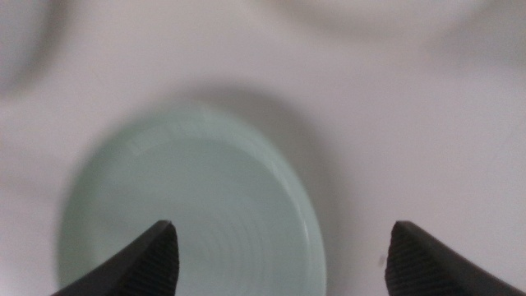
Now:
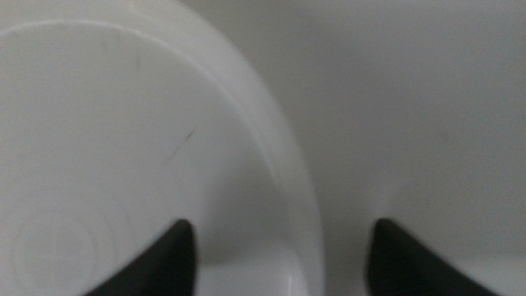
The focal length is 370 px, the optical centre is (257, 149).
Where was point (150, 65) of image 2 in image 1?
out of view
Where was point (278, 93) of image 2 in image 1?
out of view
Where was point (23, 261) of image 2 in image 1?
out of view
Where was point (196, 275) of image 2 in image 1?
on the gripper
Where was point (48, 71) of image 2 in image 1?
out of view
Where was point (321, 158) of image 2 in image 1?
out of view
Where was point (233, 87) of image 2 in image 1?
out of view
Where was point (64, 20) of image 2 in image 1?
out of view
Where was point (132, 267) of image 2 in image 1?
on the gripper
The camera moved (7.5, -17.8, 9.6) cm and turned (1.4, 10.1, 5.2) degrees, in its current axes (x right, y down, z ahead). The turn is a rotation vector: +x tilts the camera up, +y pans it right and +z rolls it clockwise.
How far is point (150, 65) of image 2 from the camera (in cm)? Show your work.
Match in image 1: out of view, so can't triangulate
Depth by eye ≈ 13.0 cm
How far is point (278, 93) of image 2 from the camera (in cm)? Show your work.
Match in image 1: out of view, so can't triangulate
Depth by eye ≈ 12.4 cm
